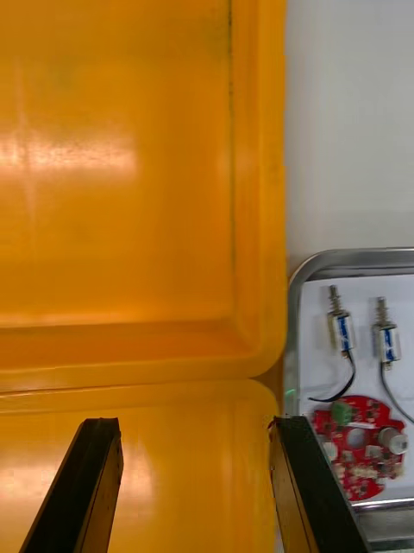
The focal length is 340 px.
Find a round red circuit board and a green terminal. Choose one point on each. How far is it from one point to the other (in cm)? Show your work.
Round red circuit board: pixel (364, 467), depth ≈ 29.1 cm
Green terminal: pixel (341, 413), depth ≈ 28.7 cm
Difference across the image ≈ 5.5 cm
Depth difference = 29.1 - 28.7 = 0.4 cm
Distance = √(difference across the image² + depth difference²) = √(5.5² + 0.4²) = 5.5 cm
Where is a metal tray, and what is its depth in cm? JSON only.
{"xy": [396, 523], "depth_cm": 29.9}
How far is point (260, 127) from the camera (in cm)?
19.4
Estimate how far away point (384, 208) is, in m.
0.274
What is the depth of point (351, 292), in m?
0.280
